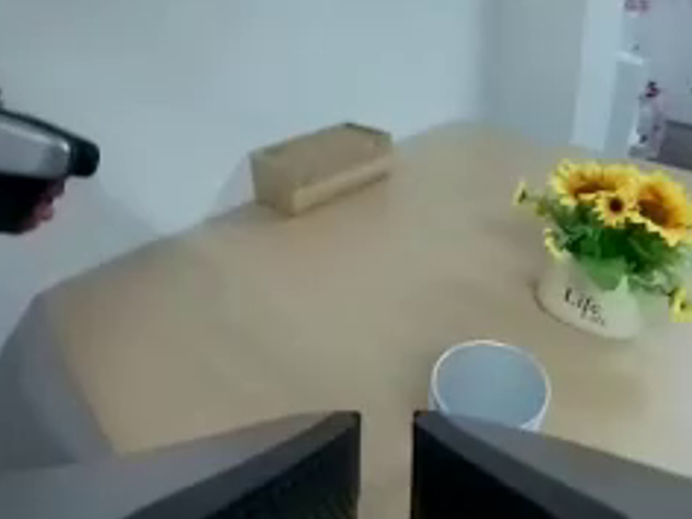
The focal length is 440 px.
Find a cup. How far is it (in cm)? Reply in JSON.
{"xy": [491, 385], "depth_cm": 30.1}
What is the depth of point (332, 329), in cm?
45.1
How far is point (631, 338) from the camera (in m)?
0.419
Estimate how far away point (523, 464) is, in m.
0.076
